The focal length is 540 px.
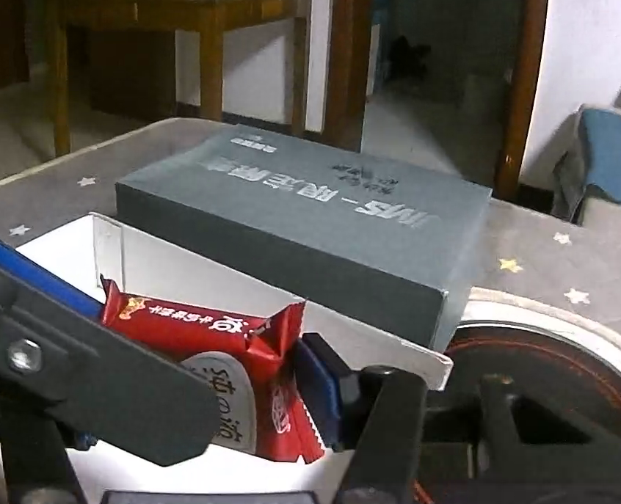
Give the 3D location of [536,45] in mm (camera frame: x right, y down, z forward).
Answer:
(881, -744, 1830)

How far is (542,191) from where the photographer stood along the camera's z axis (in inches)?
82.14

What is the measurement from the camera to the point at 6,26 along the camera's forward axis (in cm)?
314.0

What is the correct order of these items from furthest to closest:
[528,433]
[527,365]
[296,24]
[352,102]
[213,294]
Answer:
[352,102] → [296,24] → [527,365] → [213,294] → [528,433]

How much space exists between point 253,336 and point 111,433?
55mm

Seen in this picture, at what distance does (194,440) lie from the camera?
0.094m

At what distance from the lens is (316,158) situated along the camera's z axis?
0.518m

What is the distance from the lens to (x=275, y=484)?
0.281 metres

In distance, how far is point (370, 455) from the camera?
0.072m

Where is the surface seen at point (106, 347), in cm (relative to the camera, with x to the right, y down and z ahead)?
(-3.4, 1.6, 8.6)

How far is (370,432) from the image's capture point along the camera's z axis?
79mm

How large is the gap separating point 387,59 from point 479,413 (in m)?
3.803

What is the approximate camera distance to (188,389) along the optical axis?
0.307 ft

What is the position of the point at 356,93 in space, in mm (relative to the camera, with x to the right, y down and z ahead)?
(223, -713, 2412)

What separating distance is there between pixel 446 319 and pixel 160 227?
22.8 centimetres

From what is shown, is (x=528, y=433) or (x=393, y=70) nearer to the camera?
(x=528, y=433)

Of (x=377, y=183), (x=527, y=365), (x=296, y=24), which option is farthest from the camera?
(x=296, y=24)

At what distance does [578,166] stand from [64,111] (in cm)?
187.8

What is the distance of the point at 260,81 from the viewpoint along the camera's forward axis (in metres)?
2.425

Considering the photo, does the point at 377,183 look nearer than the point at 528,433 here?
No

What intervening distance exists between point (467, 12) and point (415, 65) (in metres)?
0.566

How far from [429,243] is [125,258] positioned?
8.67 inches

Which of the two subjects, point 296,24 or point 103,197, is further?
point 296,24
